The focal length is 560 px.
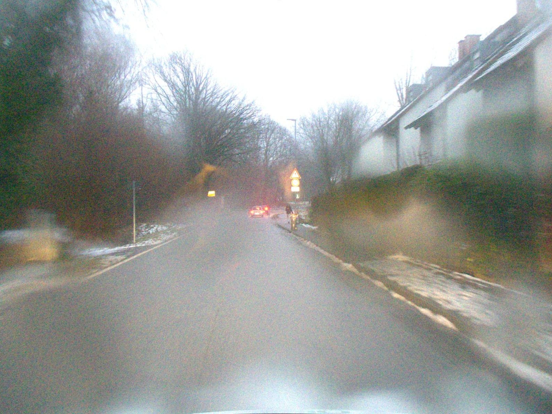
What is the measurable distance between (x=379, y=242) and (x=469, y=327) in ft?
35.7

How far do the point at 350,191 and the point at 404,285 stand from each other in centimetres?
1277

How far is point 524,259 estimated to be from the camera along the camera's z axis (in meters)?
8.87

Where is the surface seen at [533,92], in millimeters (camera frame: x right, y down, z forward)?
(6875, -2911, 14812)

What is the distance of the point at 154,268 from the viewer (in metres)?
13.8

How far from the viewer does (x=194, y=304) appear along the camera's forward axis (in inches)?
348

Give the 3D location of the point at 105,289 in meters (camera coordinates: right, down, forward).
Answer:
(-3.17, 1.47, 10.37)

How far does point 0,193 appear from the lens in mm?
14401

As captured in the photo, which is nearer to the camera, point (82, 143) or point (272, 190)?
point (82, 143)

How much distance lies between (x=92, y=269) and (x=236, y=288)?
183 inches

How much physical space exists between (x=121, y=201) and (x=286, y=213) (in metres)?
13.3

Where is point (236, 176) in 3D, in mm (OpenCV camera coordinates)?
(-4821, -3598, 67676)

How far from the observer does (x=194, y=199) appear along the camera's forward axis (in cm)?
6480

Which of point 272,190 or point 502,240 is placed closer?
point 502,240

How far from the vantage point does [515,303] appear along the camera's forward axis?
7.87 meters

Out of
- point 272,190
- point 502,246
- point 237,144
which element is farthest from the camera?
point 237,144

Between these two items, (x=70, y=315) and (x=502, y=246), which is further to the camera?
(x=502, y=246)

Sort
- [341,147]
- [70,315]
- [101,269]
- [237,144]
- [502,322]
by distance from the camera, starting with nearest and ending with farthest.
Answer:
[502,322] < [70,315] < [101,269] < [341,147] < [237,144]

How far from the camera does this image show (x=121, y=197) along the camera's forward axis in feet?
112

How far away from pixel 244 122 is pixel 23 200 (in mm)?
45156

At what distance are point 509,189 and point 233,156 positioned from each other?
5807 centimetres

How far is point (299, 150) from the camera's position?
4300 cm

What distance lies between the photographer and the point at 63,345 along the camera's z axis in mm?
6340
